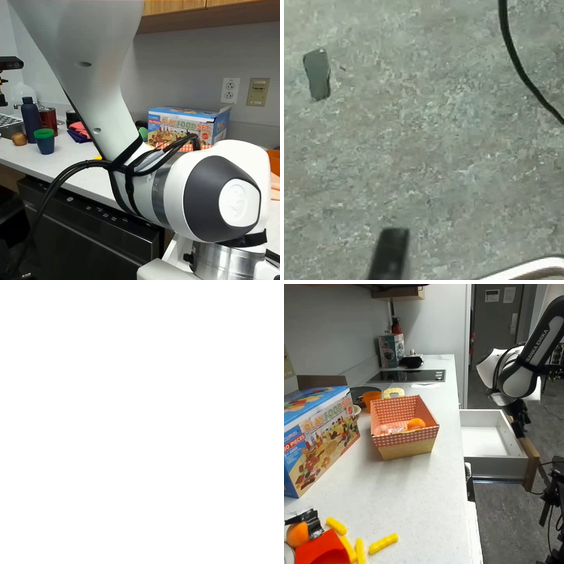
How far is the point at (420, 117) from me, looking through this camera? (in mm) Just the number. 1069
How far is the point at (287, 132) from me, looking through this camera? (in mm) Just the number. 1155
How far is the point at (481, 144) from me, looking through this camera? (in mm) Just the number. 1021
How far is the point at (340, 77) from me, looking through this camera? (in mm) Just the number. 1147
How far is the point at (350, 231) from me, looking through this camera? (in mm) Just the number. 1061
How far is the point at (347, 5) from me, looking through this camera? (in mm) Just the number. 1180
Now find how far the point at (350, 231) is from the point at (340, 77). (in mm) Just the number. 283
